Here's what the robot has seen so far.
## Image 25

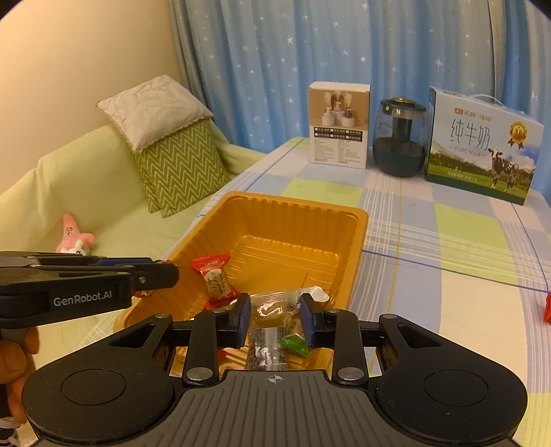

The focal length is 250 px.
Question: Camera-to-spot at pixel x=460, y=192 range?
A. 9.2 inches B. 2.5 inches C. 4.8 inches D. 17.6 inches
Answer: D

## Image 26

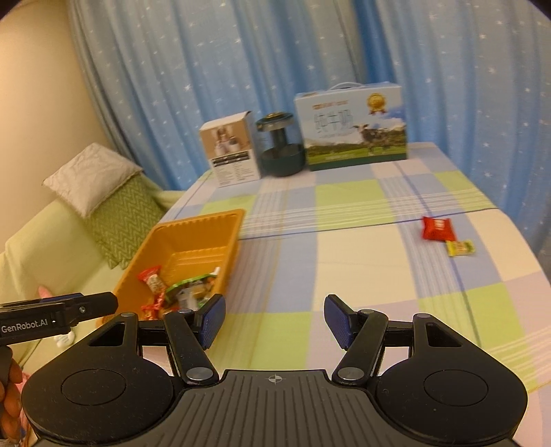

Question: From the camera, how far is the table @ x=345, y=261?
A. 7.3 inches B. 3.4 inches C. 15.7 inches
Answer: C

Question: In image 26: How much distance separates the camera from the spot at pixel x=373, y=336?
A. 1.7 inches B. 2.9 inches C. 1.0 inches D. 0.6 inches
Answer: B

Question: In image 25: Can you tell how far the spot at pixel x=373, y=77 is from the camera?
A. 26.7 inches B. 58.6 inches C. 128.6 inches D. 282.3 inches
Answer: A

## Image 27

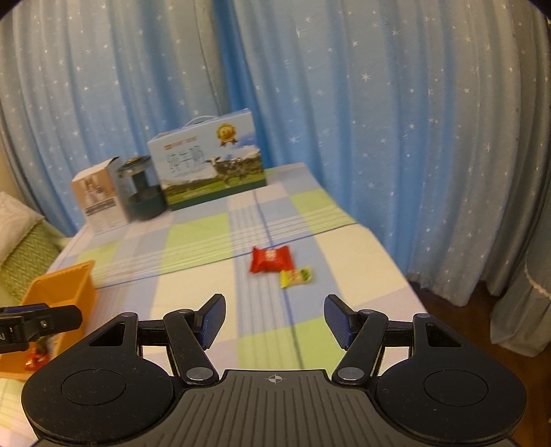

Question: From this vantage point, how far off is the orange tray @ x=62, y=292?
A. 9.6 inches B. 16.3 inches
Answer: B

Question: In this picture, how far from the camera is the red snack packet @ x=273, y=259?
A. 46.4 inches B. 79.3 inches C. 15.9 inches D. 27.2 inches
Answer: C

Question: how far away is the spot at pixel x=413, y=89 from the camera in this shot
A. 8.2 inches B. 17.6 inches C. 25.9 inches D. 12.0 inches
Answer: C

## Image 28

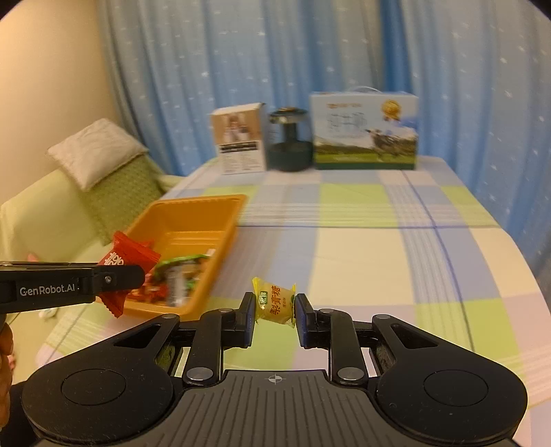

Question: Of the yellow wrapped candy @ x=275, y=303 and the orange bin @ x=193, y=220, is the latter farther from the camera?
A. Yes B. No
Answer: A

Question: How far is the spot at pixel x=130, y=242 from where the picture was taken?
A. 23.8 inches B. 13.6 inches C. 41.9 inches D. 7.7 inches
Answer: D

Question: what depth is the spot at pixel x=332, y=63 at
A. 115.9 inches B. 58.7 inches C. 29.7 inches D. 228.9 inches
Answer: C

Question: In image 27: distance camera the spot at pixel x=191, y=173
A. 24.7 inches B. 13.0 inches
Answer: A

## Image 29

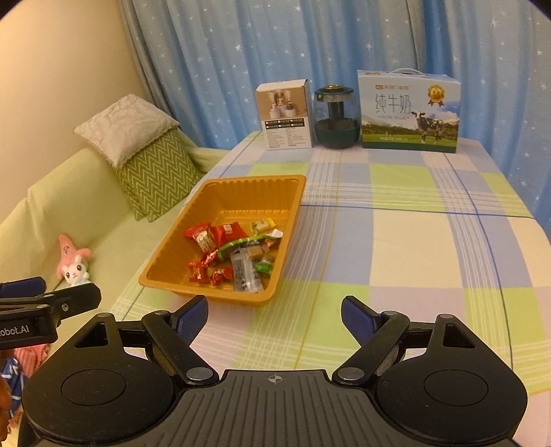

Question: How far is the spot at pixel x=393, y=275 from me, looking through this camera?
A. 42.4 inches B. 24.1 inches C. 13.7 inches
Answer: C

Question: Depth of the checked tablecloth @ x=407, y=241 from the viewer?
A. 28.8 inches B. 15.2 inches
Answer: B

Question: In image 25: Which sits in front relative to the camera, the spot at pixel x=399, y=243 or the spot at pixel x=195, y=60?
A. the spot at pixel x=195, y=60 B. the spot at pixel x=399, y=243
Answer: B

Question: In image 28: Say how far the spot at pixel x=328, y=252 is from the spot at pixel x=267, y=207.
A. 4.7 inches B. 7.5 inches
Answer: B

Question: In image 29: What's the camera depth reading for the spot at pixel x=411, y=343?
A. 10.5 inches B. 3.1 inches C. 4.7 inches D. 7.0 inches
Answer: B

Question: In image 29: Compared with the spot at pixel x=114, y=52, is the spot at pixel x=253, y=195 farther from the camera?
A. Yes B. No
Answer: B

